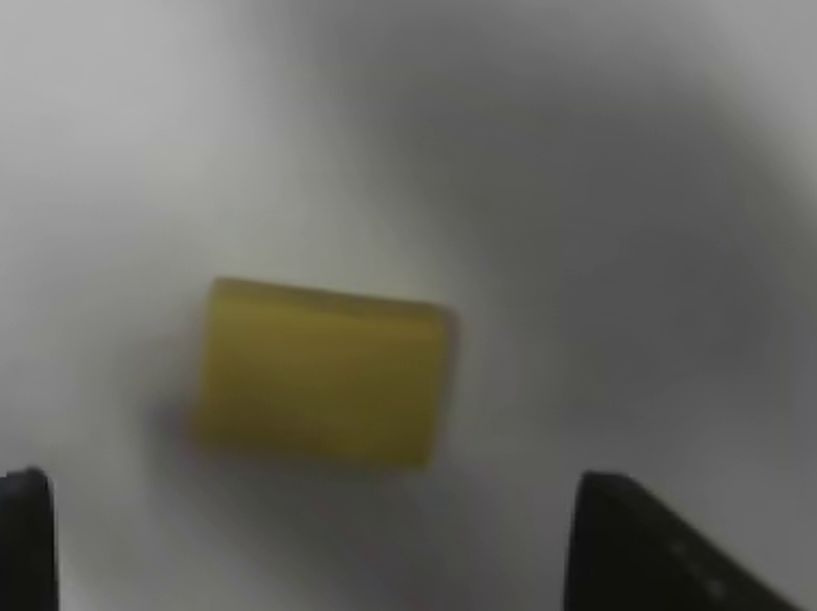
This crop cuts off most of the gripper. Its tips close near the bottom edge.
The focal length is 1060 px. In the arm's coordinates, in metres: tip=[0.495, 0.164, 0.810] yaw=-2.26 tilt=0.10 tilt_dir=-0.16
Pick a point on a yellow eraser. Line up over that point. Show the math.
Yellow eraser: at (323, 374)
Spot straight below the gripper: (315, 460)
Offset right in the image ≈ 0.001 m
Offset up in the image ≈ 0.016 m
Image right, in the arm's axes = (cos(yaw), sin(yaw)) = (cos(-2.26), sin(-2.26)) = (-0.636, -0.772)
Image up, in the arm's axes = (-sin(yaw), cos(yaw)) = (0.772, -0.636)
Move = offset right · image right + offset up · image up = 0.001 · (-0.636, -0.772) + 0.016 · (0.772, -0.636) = (0.012, -0.011) m
New position = tip + move = (0.495, 0.164) + (0.012, -0.011) = (0.507, 0.153) m
Length of the move = √(0.012² + (-0.011)²) = 0.016 m
Already lined up (within 0.02 m)? 0.016 < 0.02, so yes
